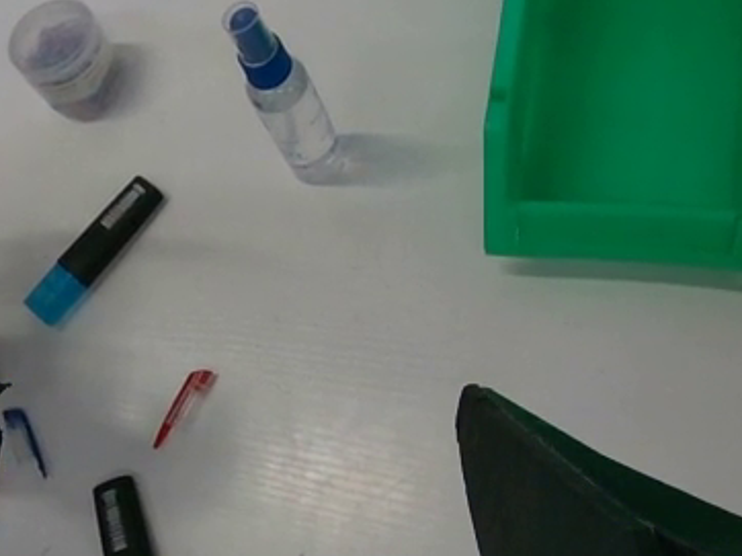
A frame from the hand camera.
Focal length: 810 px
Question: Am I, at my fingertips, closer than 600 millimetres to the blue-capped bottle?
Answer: Yes

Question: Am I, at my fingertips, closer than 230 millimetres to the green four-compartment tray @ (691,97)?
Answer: No

